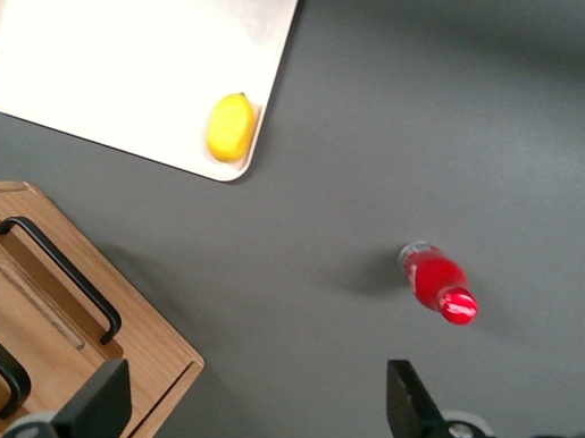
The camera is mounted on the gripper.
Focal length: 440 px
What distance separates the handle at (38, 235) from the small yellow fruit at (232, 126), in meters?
0.239 m
